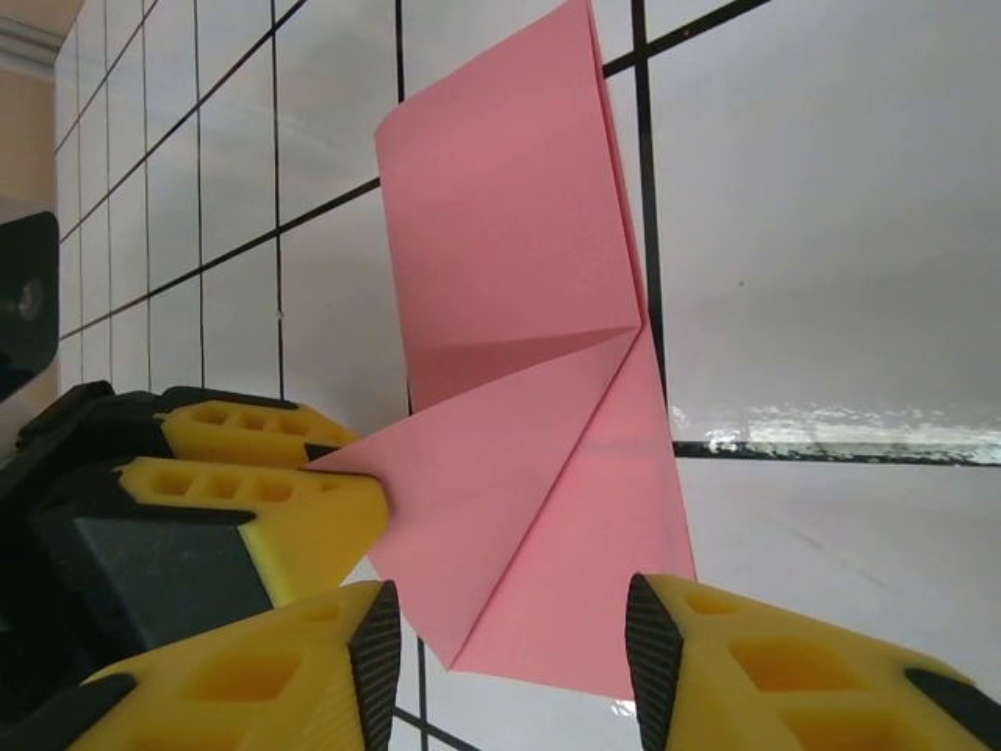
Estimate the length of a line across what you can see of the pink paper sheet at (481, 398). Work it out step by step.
True span ≈ 19.8 cm
Opposite edges: (425, 89), (533, 681)
Apparent span = √((533 − 425)² + (681 − 89)²) = 602 px
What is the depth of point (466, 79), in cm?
20.2
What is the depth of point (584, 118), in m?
0.169
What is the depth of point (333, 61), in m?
0.260
